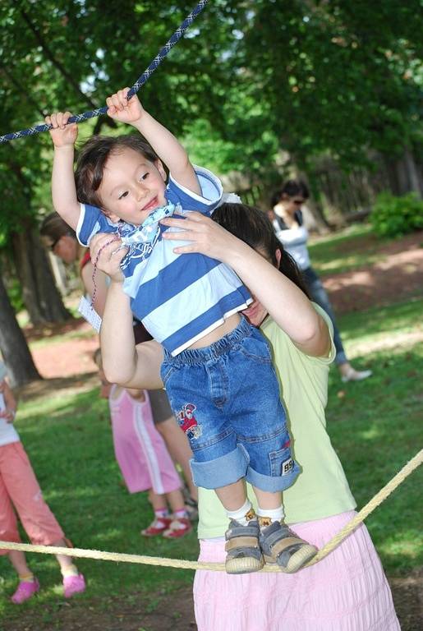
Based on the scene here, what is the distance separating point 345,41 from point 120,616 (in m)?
8.74

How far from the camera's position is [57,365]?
13766 millimetres

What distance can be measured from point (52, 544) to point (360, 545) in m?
2.71

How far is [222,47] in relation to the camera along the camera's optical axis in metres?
12.3

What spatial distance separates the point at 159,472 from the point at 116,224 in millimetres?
3287

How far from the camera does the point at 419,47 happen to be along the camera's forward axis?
10.1 meters

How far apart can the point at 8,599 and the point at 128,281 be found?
10.7ft

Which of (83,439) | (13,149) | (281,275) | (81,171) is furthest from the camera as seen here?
(13,149)

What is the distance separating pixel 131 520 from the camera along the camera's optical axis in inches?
236

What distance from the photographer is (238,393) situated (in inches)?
92.3

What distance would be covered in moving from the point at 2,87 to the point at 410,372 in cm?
582

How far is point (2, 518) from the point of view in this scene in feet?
15.5

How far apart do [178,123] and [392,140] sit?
23.9 ft

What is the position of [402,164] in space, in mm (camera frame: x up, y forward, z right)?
(3655, 21438, 4641)

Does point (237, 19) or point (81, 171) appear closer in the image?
point (81, 171)

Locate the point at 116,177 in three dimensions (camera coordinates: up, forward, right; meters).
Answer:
(0.38, 2.47, -0.27)

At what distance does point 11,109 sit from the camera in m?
10.3

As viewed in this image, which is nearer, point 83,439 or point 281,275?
point 281,275

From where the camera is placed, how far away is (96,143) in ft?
8.40

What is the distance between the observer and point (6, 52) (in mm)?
9492

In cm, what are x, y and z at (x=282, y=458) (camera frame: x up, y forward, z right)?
(-38, 235, 19)

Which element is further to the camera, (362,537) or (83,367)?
(83,367)

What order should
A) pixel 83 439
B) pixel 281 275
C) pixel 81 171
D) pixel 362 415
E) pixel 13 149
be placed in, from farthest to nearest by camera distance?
pixel 13 149 > pixel 83 439 > pixel 362 415 > pixel 81 171 > pixel 281 275
